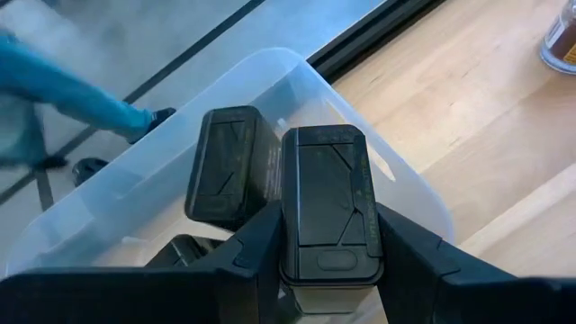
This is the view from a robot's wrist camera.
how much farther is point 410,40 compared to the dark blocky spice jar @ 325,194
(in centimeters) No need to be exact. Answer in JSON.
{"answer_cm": 15}
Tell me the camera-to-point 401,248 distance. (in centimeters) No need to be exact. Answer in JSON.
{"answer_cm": 7}
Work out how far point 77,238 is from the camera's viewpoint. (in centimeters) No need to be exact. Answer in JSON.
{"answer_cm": 20}
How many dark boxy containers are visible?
Three
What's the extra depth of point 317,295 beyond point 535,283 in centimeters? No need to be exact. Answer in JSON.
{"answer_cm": 5}
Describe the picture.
A black gripper holds a dark boxy container over a clear plastic bin with more like it, on a light wood surface, with a person in teal blurred in the background.
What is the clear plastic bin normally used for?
It is used for storing or carrying loose items together.
